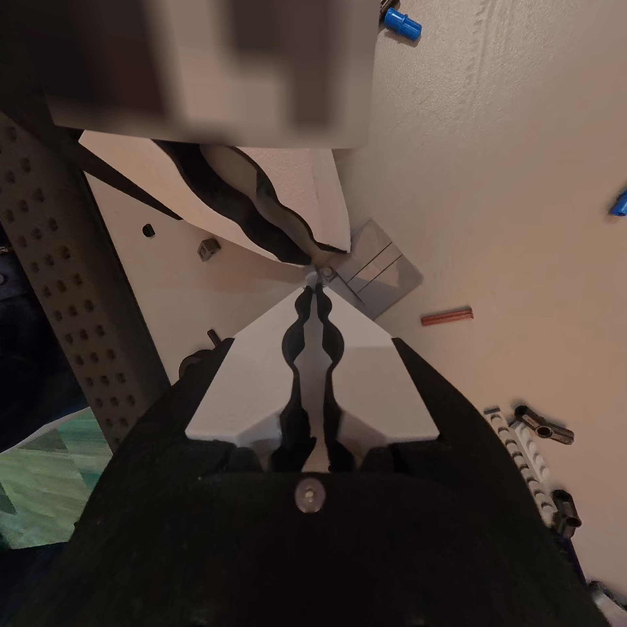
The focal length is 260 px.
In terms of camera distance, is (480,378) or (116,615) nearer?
(116,615)

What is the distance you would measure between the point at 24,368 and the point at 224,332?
0.691ft

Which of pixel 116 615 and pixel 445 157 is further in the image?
pixel 445 157

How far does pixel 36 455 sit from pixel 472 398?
11.379 feet

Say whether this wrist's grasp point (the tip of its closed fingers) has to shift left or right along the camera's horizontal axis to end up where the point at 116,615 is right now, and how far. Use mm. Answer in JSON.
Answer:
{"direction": "left", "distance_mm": 28}

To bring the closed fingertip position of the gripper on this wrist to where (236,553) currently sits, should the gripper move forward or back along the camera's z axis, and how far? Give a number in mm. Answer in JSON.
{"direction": "back", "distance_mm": 110}

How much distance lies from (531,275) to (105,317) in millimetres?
281

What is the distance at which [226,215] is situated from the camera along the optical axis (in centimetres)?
11.1

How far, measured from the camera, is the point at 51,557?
220mm

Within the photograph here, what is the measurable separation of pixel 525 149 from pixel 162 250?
22.0cm

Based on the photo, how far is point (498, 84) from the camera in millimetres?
107

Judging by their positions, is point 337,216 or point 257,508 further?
point 337,216

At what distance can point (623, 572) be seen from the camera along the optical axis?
0.14 metres

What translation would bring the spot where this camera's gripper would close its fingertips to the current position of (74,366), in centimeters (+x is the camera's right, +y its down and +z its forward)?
(-22.3, 6.4, 9.2)

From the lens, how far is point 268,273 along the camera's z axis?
0.17 metres

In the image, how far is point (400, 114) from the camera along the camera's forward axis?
0.399 ft

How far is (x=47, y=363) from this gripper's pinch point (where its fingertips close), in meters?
0.30

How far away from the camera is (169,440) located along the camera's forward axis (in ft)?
0.20

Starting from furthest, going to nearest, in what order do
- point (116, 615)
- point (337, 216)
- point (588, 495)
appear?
point (588, 495)
point (337, 216)
point (116, 615)

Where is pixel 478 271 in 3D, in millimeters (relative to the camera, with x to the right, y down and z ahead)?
(80, -20, 127)

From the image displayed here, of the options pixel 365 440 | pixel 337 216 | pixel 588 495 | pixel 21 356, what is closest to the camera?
pixel 365 440

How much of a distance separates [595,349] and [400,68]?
0.504 feet

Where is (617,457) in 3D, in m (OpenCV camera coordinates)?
(0.147, 0.070, 0.127)

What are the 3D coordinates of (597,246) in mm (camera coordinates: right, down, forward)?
(118, -28, 110)

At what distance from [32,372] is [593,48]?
43.6 centimetres

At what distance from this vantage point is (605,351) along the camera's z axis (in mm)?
118

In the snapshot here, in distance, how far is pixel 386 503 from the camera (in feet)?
0.16
